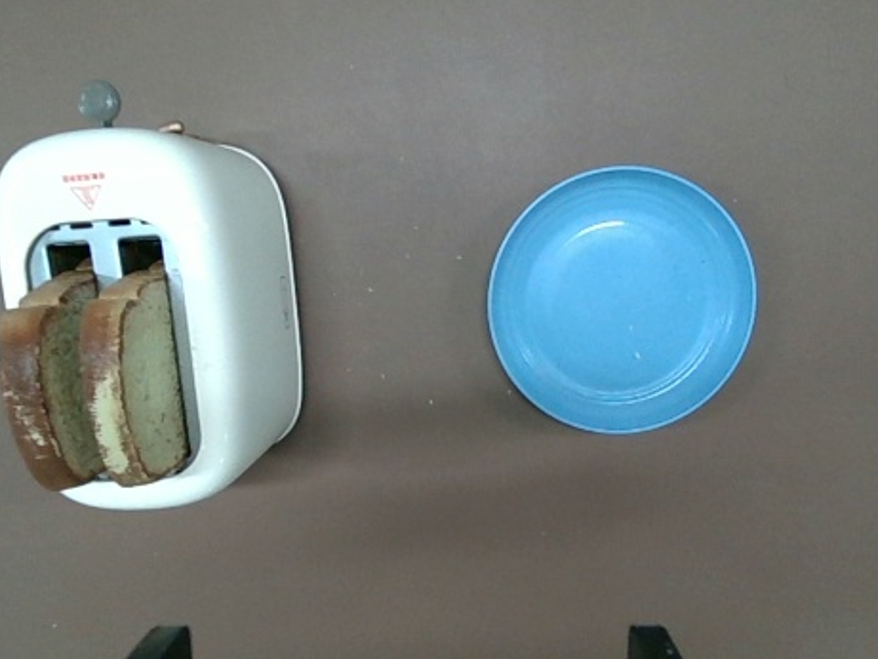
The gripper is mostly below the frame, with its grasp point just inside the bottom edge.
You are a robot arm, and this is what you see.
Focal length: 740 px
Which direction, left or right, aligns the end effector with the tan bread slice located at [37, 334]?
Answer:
left
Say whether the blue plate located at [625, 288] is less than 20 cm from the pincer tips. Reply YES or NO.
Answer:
NO
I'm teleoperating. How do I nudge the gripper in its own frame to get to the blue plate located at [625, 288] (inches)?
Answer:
right 5.4 in; up 3.3 in; forward 16.0 in
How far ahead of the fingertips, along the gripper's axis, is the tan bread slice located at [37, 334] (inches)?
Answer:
7.7 in
